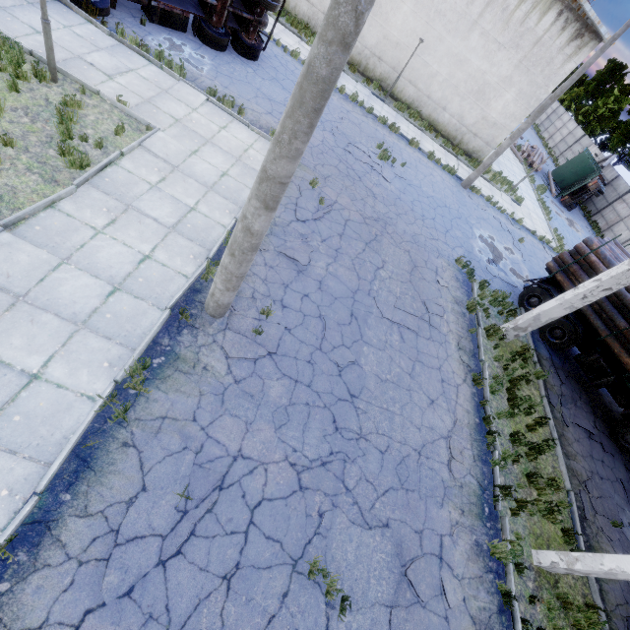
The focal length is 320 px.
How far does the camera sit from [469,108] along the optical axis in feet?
67.1

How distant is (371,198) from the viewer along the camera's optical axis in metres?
12.8

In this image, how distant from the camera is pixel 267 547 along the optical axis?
16.9 feet

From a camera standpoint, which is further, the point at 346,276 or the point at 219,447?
the point at 346,276

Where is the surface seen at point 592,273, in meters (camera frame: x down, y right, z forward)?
(-1.57, 10.41, 11.84)

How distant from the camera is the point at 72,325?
17.8 ft

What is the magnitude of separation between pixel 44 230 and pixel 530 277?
64.1 feet

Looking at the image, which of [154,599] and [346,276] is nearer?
[154,599]

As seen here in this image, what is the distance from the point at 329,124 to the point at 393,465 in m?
14.2

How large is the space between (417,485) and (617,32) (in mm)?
19391

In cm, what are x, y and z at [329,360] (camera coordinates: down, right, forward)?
(111, 35, 764)

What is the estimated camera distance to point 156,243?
7.02 m

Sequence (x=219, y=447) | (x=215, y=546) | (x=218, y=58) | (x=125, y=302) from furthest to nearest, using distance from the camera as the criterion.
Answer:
(x=218, y=58), (x=125, y=302), (x=219, y=447), (x=215, y=546)

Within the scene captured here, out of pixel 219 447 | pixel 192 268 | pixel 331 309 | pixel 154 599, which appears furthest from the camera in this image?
pixel 331 309

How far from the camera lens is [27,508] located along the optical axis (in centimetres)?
402

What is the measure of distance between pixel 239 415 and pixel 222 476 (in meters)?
1.06

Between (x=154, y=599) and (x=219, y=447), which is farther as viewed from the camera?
(x=219, y=447)

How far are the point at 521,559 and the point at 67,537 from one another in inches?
344

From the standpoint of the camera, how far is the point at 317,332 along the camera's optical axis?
312 inches

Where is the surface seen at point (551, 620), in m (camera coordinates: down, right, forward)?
(6.71, 5.19, 6.91)

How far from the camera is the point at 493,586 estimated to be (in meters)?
6.68

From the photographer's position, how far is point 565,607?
282 inches

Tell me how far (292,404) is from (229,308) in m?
2.52
